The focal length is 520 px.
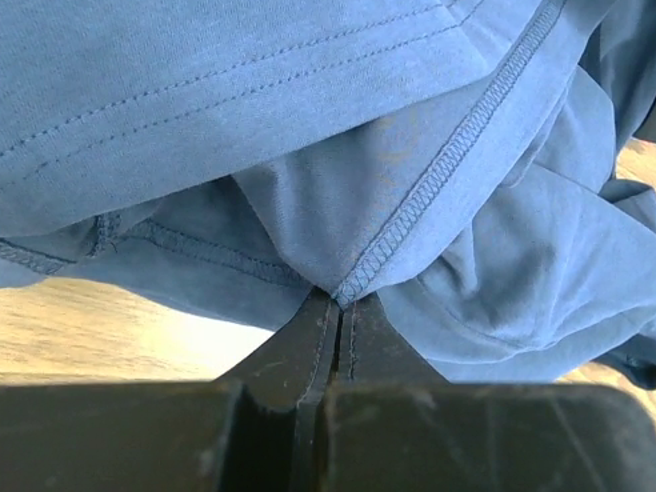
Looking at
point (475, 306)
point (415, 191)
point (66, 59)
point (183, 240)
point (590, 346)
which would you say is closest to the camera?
point (66, 59)

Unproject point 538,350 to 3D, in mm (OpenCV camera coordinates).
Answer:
(80, 40, 195)

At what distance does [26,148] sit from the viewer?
0.347 feet

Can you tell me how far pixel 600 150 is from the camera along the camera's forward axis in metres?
0.198

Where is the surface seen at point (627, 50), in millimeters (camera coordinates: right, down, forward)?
(146, -96, 240)

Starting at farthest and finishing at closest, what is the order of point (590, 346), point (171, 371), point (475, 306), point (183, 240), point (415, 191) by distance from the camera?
point (590, 346) → point (171, 371) → point (475, 306) → point (183, 240) → point (415, 191)

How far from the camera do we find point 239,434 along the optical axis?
4.0 cm

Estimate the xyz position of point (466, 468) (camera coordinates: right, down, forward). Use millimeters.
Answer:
(8, 13, 30)

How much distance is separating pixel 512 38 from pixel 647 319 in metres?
0.149

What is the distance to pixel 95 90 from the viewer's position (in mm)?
108

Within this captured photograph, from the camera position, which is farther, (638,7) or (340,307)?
(638,7)

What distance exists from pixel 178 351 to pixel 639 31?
25.5cm

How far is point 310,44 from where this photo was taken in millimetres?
117

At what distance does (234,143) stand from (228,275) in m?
0.058

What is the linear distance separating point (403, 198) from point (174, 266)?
7.3 cm

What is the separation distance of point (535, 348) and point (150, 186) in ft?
0.491

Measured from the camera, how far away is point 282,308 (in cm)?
16.5

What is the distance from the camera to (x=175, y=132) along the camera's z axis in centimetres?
11.1

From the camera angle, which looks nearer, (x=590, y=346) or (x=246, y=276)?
(x=246, y=276)

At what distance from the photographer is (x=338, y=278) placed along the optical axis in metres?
0.128

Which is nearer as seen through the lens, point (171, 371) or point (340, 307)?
point (340, 307)

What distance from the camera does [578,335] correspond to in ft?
0.720

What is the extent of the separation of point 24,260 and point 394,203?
9.2 cm
